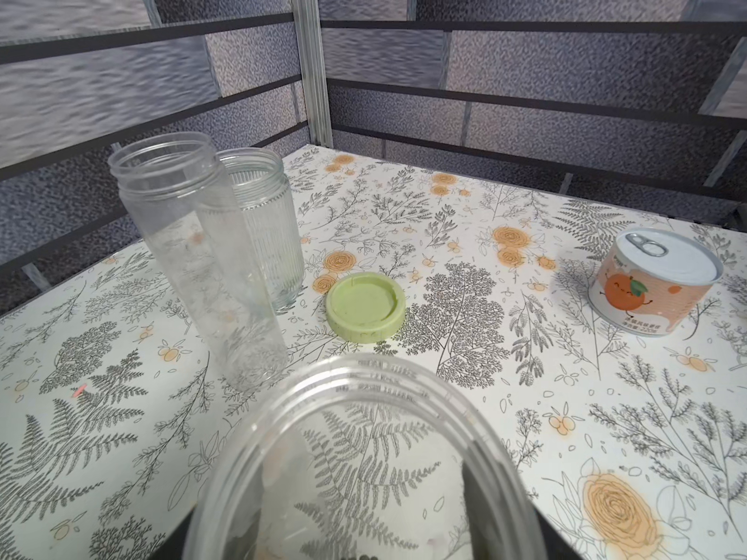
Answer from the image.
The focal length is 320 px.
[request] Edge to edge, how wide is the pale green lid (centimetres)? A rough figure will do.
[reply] 8 centimeters wide.
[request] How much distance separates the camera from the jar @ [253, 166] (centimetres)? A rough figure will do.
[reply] It's 28 centimeters away.
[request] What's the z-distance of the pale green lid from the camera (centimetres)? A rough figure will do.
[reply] It's 32 centimeters away.
